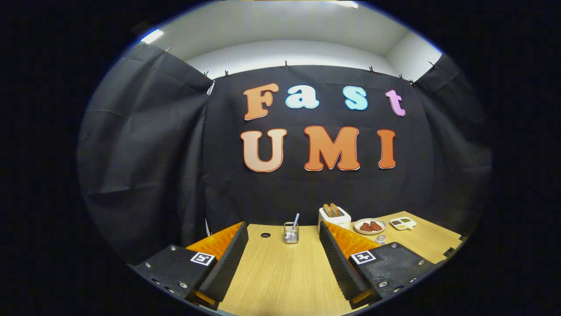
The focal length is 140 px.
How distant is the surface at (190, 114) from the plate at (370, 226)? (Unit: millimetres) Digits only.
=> 1400
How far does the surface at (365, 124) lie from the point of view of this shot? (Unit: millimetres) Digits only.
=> 841
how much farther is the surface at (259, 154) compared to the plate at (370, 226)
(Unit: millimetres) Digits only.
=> 264
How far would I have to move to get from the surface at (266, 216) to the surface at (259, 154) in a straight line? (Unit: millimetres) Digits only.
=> 455
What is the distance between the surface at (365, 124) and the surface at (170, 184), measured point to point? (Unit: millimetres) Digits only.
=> 1290
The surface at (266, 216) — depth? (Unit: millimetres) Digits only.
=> 850
